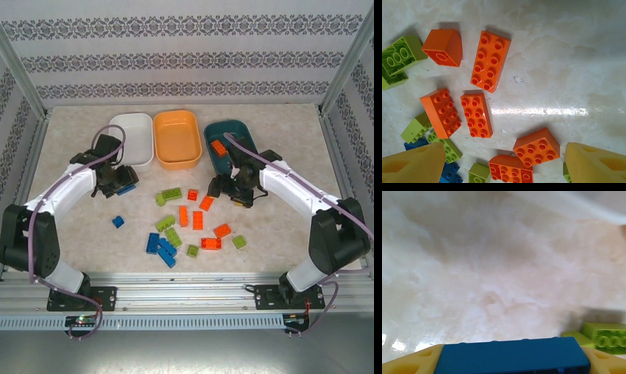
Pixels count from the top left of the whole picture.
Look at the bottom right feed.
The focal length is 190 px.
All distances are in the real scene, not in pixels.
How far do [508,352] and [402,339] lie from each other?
0.128 meters

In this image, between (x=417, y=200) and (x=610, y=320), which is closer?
(x=417, y=200)

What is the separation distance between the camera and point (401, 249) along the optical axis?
153 mm

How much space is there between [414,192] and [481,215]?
5.4cm

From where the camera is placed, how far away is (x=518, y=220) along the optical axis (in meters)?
0.171

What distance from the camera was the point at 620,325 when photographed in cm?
21.4

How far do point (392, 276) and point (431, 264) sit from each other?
3.2 centimetres

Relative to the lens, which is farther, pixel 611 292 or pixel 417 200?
pixel 611 292

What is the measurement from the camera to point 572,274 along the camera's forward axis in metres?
0.195

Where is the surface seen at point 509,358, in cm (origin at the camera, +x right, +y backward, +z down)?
(0.2, -7.4, 3.1)

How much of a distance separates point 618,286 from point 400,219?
232 mm

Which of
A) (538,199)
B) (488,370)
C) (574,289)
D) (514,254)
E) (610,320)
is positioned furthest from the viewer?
(610,320)

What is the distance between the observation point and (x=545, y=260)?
0.606 feet

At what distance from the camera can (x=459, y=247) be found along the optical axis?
0.535 ft

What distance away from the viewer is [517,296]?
0.184 meters

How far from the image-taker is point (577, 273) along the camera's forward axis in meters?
0.196

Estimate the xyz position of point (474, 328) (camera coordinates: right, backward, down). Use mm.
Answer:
(-28, -179, 44)
